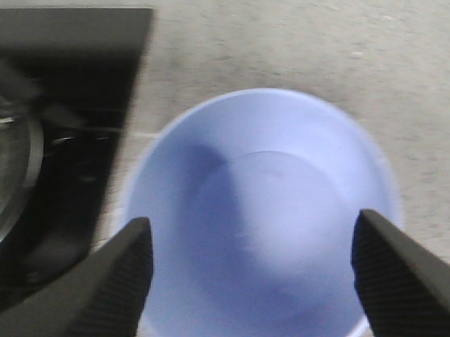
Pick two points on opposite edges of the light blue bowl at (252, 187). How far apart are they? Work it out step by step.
Real size ≈ 14.8 cm
Opposite edges: (126, 212), (400, 212)
Apparent size = 400 - 126 = 274 px
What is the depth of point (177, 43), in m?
0.35
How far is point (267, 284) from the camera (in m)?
0.25
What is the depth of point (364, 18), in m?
0.33
